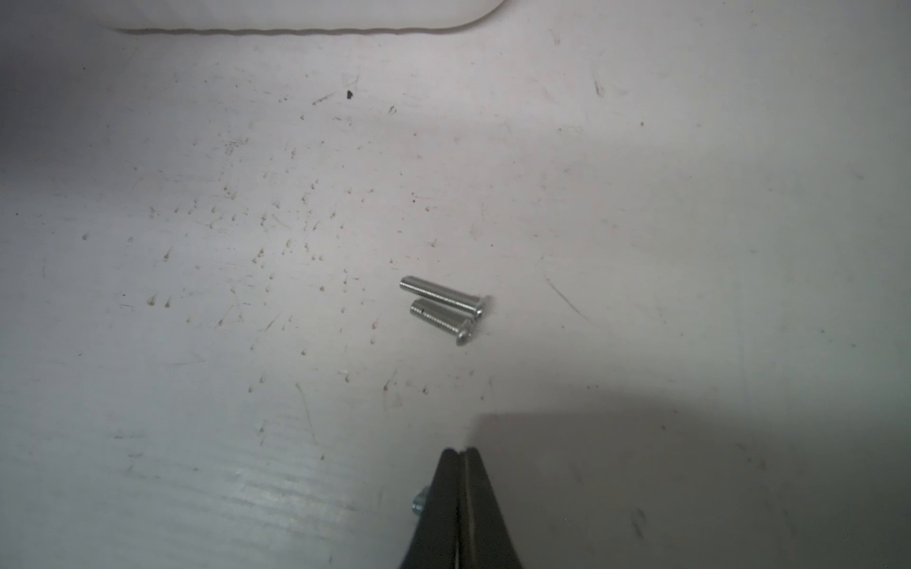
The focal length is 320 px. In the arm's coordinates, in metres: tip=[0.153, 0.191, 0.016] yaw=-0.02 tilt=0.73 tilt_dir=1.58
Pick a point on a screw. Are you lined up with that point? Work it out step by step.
Screw: pixel (460, 301)
Where the gripper would land, going straight down: (459, 454)
Error right in the image ≈ 0.001 m
Error up in the image ≈ 0.048 m
Image right, in the arm's axes = (cos(yaw), sin(yaw)) = (cos(-0.02), sin(-0.02)) = (1.000, -0.020)
Image up, in the arm's axes = (-sin(yaw), cos(yaw)) = (0.020, 1.000)
Move = error right * image right + error up * image up = 0.001 * (1.000, -0.020) + 0.048 * (0.020, 1.000) = (0.002, 0.048) m
New position = tip + move = (0.153, 0.191) + (0.002, 0.048) = (0.155, 0.239) m
Length of the move = sqrt(0.002^2 + 0.048^2) = 0.048 m
Lined up (within 0.02 m)? 0.048 >= 0.02, so no
